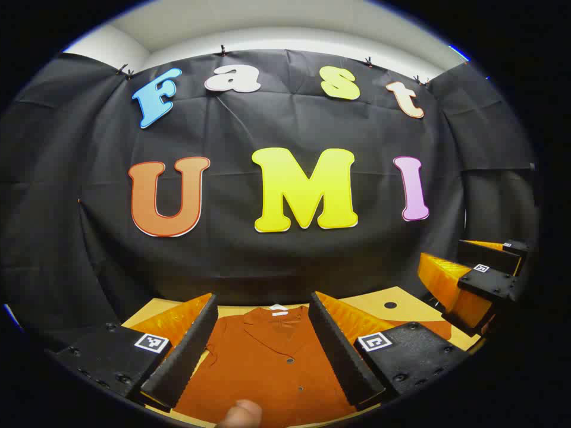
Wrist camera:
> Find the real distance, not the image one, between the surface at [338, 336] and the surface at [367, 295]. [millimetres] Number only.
738
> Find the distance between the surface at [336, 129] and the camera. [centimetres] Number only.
62
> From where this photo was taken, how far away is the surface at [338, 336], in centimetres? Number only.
8
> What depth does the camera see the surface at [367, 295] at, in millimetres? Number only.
670
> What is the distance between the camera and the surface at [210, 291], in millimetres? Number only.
586
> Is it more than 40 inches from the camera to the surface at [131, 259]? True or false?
false
